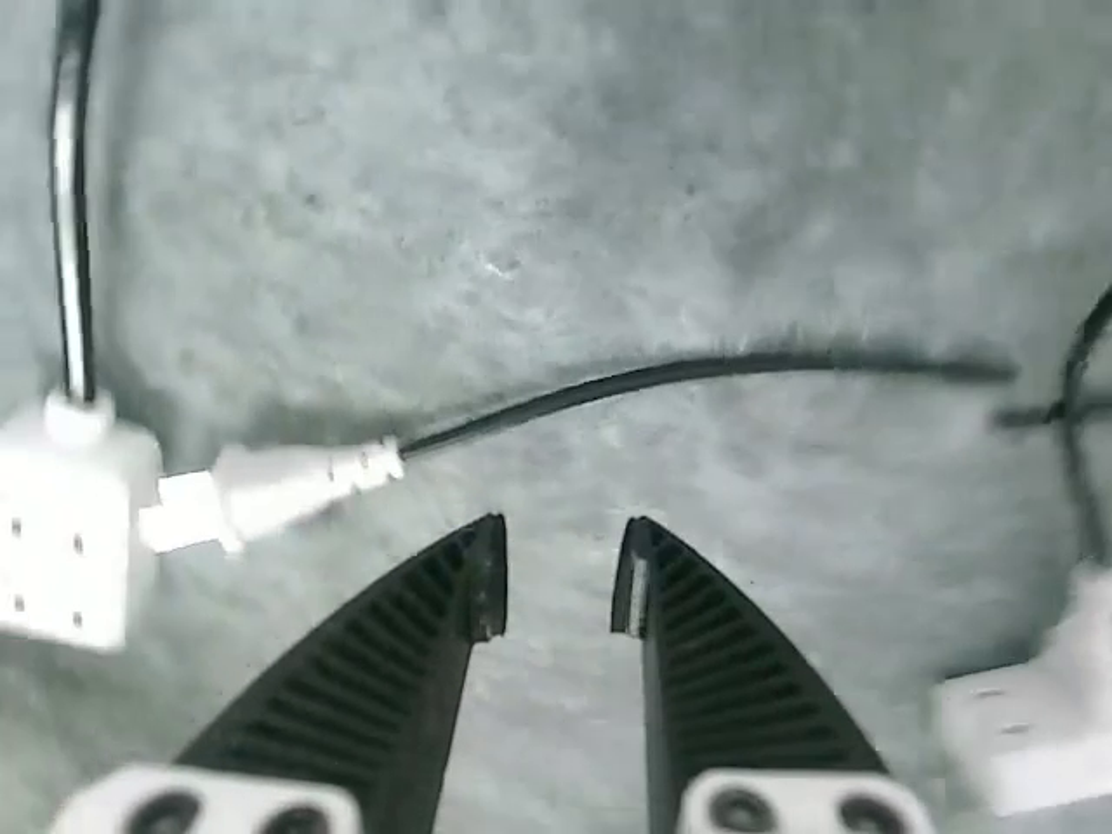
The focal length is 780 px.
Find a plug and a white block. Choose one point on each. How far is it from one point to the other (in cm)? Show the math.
Plug: at (287, 489), depth ≈ 16.4 cm
White block: at (1027, 739), depth ≈ 18.7 cm
Gap in the image plane ≈ 17.9 cm
Depth gap = 18.7 − 16.4 = 2.3 cm
Distance = √(gap in the image plane² + depth gap²) = √(17.9² + 2.3²) = 18.0 cm
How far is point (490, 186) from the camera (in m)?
0.146
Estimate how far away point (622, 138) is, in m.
0.142
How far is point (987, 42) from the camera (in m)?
0.135
